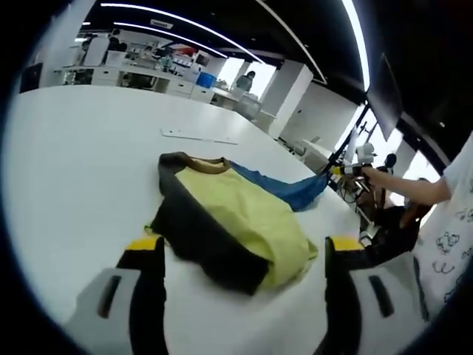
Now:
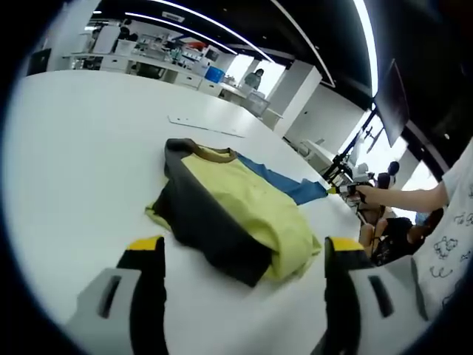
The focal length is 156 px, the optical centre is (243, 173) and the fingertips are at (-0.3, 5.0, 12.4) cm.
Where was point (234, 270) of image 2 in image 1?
[232, 281]
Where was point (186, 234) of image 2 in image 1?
[184, 248]
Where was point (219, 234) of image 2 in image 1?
[215, 248]
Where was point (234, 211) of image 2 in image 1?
[228, 224]
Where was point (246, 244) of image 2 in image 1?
[241, 256]
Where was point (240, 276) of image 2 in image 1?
[238, 286]
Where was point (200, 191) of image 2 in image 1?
[195, 206]
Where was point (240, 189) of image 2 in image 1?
[234, 200]
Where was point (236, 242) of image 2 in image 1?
[231, 254]
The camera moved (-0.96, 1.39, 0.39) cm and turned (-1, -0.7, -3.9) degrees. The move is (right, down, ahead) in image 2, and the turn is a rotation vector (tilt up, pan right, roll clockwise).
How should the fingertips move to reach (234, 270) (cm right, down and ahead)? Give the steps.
In image 1: (232, 281)
Lens distortion: too large to triangulate
Estimated depth ≈ 15.7 cm
Right of the camera ≈ -1.1 cm
Down from the camera ≈ 11.3 cm
Offset = (right, down, depth) - fingertips = (-1.1, 11.3, 15.7) - (-0.3, 5.0, 12.4) = (-0.8, 6.3, 3.3) cm
Is that point where the fingertips would close? no
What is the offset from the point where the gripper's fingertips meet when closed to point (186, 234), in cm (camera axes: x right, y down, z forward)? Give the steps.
In image 1: (184, 248)
Lens distortion: too large to triangulate
Estimated depth ≈ 16.8 cm
Right of the camera ≈ -6.8 cm
Down from the camera ≈ 7.3 cm
Offset = (right, down, depth) - fingertips = (-6.8, 7.3, 16.8) - (-0.3, 5.0, 12.4) = (-6.5, 2.3, 4.4) cm
Is that point where the fingertips would close? no
